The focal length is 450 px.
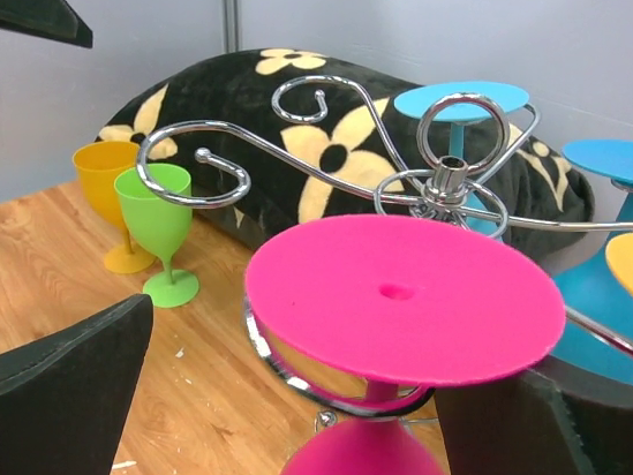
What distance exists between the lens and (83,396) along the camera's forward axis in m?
0.102

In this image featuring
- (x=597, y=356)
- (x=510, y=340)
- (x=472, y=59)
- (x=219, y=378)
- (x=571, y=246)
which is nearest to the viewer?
(x=510, y=340)

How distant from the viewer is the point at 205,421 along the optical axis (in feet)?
1.475

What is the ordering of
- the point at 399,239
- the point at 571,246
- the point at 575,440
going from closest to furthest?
the point at 575,440 < the point at 399,239 < the point at 571,246

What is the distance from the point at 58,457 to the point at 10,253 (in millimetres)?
677

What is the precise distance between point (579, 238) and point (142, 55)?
814mm

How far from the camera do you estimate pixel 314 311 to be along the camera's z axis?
9.2cm

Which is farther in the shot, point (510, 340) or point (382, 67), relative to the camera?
point (382, 67)

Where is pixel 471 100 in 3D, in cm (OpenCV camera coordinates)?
(5.8, -5.1, 16.9)

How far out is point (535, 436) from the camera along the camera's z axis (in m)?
0.077

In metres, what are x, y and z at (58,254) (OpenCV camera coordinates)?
(-0.381, 0.025, 0.646)

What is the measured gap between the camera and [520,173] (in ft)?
1.651

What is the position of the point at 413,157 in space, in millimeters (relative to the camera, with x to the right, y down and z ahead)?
(97, -81, 457)

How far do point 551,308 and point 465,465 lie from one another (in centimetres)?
4.5

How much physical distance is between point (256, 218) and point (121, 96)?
515mm

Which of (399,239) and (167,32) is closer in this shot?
(399,239)

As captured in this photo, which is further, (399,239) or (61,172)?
(61,172)

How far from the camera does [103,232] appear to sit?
2.288ft

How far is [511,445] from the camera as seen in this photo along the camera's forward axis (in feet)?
0.282

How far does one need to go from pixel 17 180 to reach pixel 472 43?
0.802 metres

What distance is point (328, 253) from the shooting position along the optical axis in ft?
0.371

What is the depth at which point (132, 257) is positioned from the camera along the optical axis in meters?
0.644

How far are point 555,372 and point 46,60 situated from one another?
2.957 ft
